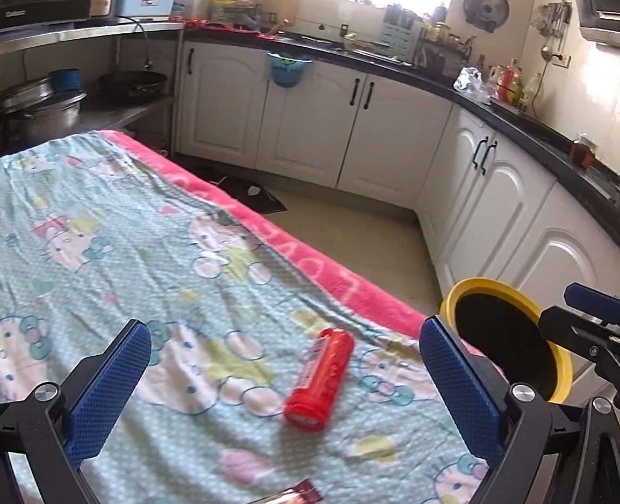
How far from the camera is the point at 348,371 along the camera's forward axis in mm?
279

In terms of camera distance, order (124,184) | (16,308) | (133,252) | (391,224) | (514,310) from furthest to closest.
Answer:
(391,224) → (514,310) → (124,184) → (133,252) → (16,308)

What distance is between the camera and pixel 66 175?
0.389 metres

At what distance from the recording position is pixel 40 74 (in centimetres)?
79.6

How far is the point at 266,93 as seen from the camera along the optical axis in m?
1.340

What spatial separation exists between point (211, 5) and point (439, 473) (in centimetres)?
211.3

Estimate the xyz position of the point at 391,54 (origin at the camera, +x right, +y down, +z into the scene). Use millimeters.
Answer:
(477, -1085, 1564)

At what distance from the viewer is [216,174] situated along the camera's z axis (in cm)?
156.4

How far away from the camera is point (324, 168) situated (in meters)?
1.555

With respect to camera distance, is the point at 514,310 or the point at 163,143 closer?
the point at 514,310

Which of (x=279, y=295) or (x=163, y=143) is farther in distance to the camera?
(x=163, y=143)

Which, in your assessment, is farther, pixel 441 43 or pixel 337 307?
pixel 441 43

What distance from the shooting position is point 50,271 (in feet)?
0.859

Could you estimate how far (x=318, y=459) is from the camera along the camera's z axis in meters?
0.209

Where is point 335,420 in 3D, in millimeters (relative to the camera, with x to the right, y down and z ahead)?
(22, 134, 238)

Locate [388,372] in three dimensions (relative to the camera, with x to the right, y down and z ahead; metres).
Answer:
(0.075, 0.112, 0.289)

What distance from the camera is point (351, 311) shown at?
1.088 feet

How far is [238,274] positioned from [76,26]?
0.909 m

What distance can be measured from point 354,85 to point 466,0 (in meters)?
1.053

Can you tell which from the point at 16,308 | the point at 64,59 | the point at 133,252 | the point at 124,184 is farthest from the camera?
the point at 64,59

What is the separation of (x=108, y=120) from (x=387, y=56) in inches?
55.71

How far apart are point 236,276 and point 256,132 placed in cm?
128.5
